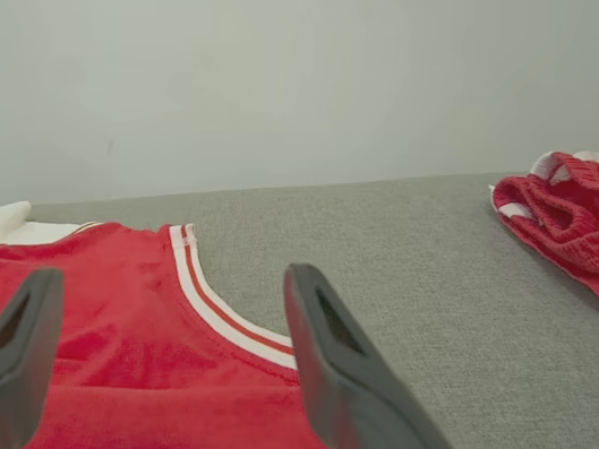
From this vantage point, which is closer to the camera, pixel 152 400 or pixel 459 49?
pixel 152 400

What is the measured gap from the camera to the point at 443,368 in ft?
0.886

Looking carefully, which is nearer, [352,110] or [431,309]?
[431,309]

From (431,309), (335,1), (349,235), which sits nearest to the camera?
(431,309)

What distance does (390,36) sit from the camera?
60.5cm

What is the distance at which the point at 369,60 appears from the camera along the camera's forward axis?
611 mm

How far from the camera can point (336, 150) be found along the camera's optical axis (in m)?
0.646

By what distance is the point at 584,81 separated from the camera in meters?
0.646

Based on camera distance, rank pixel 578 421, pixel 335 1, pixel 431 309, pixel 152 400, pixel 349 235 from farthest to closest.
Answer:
pixel 335 1, pixel 349 235, pixel 431 309, pixel 578 421, pixel 152 400

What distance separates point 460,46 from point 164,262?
425mm

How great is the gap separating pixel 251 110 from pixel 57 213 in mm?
253

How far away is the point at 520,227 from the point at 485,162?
29.9 cm

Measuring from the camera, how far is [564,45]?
63.0 cm

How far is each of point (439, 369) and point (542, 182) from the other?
0.171 metres

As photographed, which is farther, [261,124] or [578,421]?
[261,124]

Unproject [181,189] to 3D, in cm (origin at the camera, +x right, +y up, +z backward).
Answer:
(-13.7, 4.2, -64.1)

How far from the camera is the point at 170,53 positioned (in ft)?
1.912

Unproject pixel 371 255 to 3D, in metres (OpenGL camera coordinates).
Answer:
(0.043, -0.019, -0.361)

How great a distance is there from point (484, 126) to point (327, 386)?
611 mm

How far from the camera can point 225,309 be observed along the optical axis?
0.948ft

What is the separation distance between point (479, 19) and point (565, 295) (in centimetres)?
37.2

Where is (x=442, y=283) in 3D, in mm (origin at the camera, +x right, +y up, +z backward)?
(79, -34, -334)

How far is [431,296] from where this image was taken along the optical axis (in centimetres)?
32.0
